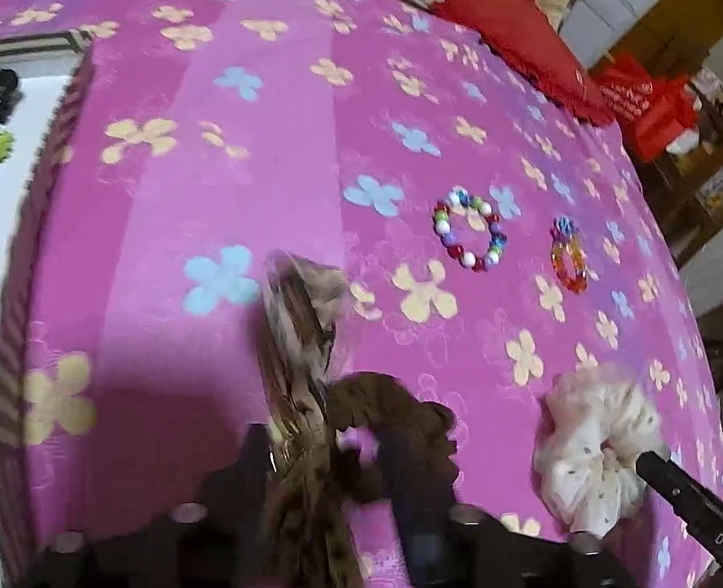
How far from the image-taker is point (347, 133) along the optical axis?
0.284 metres

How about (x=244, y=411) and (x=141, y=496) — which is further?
(x=244, y=411)

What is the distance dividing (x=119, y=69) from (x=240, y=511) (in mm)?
295

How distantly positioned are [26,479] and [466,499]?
0.207 m

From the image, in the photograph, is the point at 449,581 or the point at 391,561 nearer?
the point at 449,581

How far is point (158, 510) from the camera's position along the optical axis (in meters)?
0.126

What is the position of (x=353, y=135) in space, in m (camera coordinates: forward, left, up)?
(0.286, 0.004, 0.117)

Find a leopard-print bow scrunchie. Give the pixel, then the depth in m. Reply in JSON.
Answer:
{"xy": [321, 412], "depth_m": 0.123}

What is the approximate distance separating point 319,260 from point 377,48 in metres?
0.313

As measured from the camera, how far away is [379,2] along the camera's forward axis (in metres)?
0.502

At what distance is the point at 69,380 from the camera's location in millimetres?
131

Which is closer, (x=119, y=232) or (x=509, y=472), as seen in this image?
(x=119, y=232)

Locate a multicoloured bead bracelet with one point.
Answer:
[468, 229]

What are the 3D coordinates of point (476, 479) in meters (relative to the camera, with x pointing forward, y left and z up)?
(0.198, -0.064, -0.098)

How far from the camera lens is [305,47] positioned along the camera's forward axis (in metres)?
0.328

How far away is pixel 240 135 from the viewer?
0.236 metres

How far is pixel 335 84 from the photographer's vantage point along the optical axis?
0.314 meters

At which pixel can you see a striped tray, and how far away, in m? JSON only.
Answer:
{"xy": [18, 332], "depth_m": 0.120}

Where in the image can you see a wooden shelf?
(719, 154)

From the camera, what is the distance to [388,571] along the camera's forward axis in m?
0.154

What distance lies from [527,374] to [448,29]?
56.1 centimetres
